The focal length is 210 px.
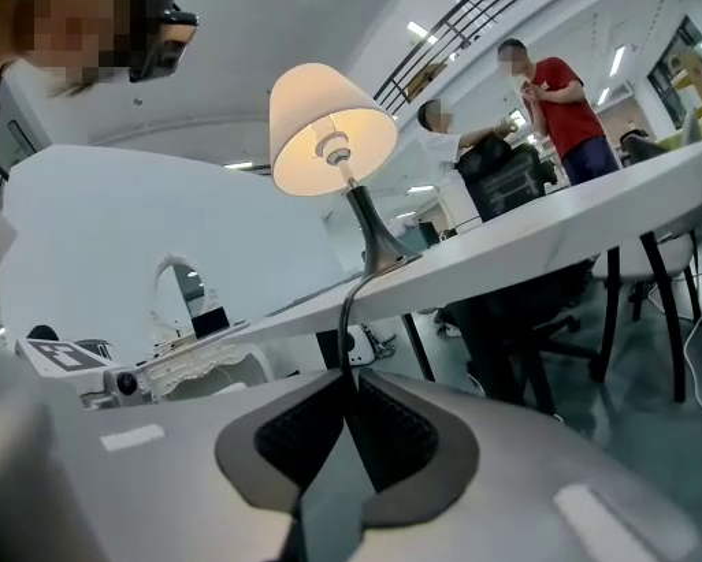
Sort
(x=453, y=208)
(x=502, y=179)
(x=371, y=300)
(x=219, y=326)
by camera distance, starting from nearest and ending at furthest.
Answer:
(x=371, y=300) → (x=453, y=208) → (x=502, y=179) → (x=219, y=326)

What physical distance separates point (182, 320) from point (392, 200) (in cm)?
551.9

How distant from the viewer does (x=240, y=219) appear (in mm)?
2015

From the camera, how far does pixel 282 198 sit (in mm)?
2342

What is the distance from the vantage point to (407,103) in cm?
269.4

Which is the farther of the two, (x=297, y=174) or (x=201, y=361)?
(x=201, y=361)

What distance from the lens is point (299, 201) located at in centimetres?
245.8

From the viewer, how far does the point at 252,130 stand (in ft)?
13.543

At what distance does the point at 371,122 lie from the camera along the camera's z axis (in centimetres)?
25.2

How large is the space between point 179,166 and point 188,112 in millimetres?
3030

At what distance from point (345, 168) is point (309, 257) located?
6.941 feet

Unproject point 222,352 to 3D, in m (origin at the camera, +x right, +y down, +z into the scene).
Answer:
(-0.937, 0.527, 1.346)

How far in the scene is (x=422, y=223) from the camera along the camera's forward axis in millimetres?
592

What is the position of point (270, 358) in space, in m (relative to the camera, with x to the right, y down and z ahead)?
(-0.636, 0.620, 1.536)

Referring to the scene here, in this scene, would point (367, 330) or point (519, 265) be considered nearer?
point (519, 265)

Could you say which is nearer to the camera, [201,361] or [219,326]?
[201,361]

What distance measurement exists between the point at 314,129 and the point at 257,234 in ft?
6.811

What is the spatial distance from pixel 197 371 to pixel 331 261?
1757mm

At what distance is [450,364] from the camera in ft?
3.885

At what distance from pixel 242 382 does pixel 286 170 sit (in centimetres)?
162.5

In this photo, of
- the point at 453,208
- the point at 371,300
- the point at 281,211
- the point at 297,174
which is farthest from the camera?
the point at 281,211

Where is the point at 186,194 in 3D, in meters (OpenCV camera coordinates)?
(-1.724, -0.876, 1.731)

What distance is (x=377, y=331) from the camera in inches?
73.87
